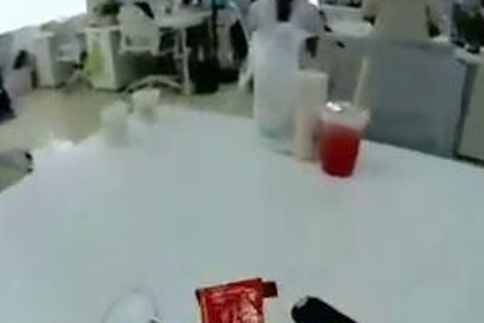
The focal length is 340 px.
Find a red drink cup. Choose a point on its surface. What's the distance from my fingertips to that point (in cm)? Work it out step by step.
Where the fingertips would meet: pixel (265, 312), depth ≈ 12.8 cm
Red drink cup: pixel (344, 123), depth ≈ 58.0 cm
Ahead = object depth − fingertip depth = 58.0 − 12.8 = 45.2 cm
Right of the fingertips ≈ 17.9 cm
Down from the fingertips ≈ -14.3 cm
Straight-line distance = √(ahead² + right² + down²) = √(45.2² + 17.9² + (-14.3)²) = 50.7 cm
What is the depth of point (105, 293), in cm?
40.7
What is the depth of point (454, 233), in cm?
47.5
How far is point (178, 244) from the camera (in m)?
0.487
